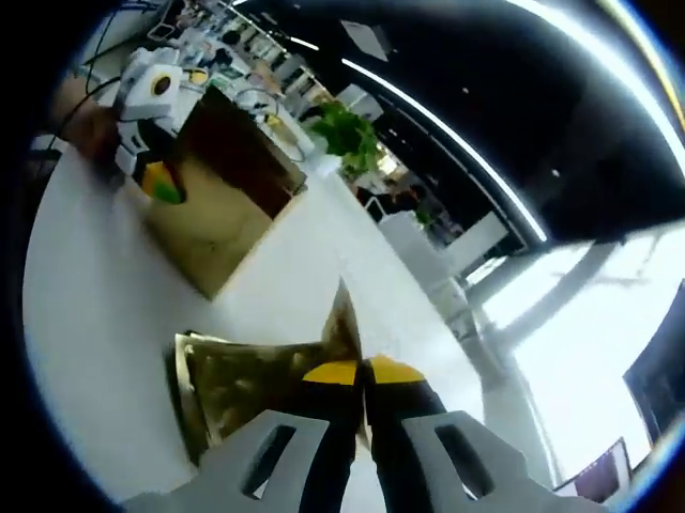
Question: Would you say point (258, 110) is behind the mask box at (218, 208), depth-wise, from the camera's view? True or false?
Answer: True

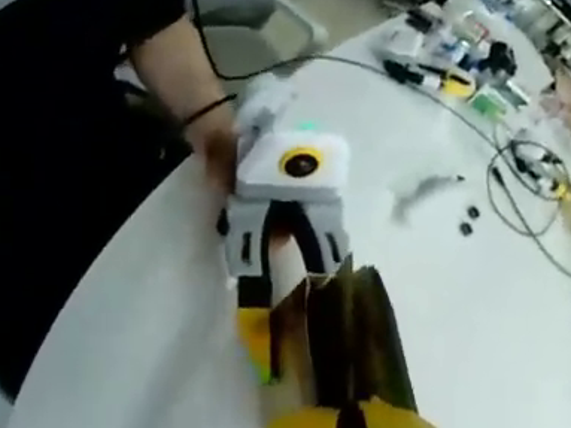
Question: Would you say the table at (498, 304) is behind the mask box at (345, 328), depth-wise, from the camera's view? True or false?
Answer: True

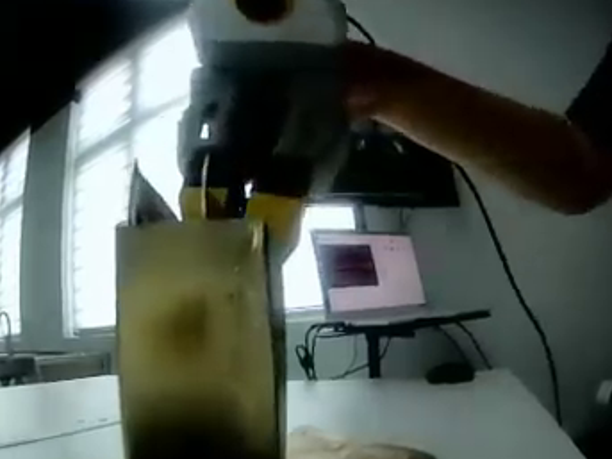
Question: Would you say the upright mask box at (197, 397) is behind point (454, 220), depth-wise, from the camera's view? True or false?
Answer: False

